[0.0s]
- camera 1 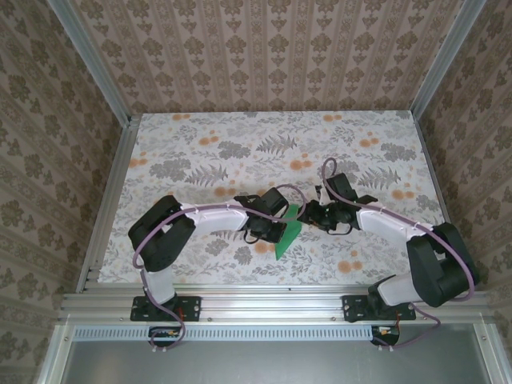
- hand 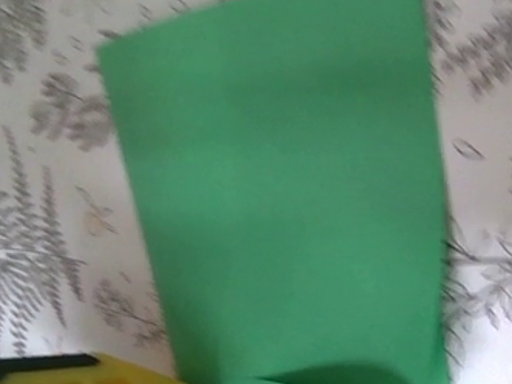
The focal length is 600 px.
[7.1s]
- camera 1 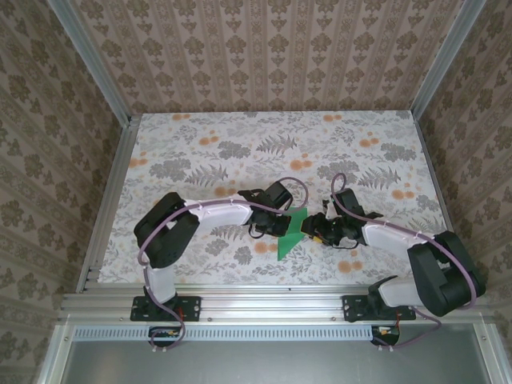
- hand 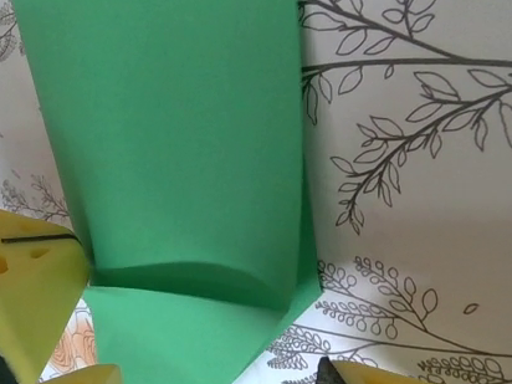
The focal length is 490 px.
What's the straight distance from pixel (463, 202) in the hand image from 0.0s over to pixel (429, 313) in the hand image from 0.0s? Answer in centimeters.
2.6 cm
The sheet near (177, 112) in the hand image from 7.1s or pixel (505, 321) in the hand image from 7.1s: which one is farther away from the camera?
The sheet near (177, 112) in the hand image from 7.1s
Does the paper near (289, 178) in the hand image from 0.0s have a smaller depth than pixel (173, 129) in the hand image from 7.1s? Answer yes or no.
No
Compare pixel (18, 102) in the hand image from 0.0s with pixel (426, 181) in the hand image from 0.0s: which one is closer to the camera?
Pixel (426, 181) in the hand image from 0.0s
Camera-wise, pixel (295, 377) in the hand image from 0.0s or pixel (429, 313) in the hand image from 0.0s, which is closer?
Pixel (429, 313) in the hand image from 0.0s
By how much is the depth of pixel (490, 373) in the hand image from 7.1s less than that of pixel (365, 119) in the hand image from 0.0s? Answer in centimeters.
4.5 cm
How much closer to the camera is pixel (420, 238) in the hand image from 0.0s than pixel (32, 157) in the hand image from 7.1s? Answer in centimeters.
3.9 cm
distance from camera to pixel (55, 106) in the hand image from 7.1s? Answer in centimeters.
14.3 cm
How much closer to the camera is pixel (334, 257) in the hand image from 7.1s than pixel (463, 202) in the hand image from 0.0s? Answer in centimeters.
2.0 cm
